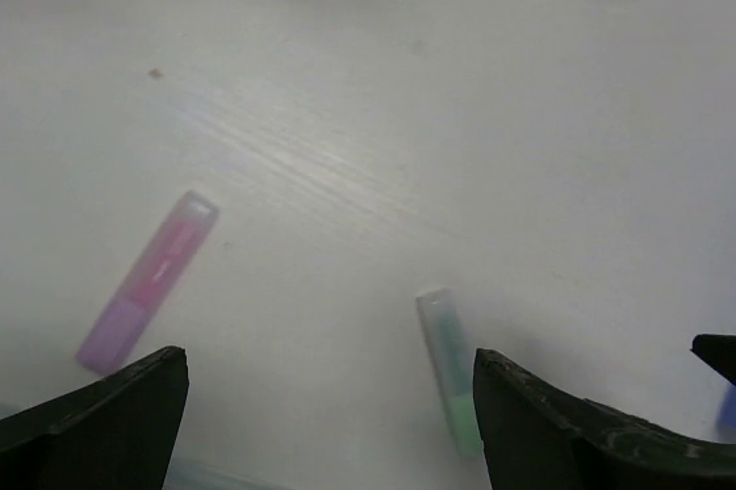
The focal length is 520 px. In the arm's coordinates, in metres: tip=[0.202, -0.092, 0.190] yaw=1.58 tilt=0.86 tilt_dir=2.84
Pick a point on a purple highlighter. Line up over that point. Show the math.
Purple highlighter: at (159, 267)
Where the gripper would land: (243, 308)
Gap right in the picture ≈ -0.048 m
Gap up in the picture ≈ 0.025 m
Picture right, in the arm's axes = (cos(yaw), sin(yaw)) = (cos(1.58), sin(1.58)) = (-0.009, 1.000)
Picture up, in the arm's axes = (-sin(yaw), cos(yaw)) = (-1.000, -0.009)
Move = gap right × picture right + gap up × picture up = -0.048 × (-0.009, 1.000) + 0.025 × (-1.000, -0.009) = (-0.025, -0.048) m
New position = tip + move = (0.202, -0.092) + (-0.025, -0.048) = (0.177, -0.140) m
Distance to move = √((-0.025)² + (-0.048)²) = 0.054 m
Lined up before the move (within 0.02 m)? 0.054 ≥ 0.02, so no
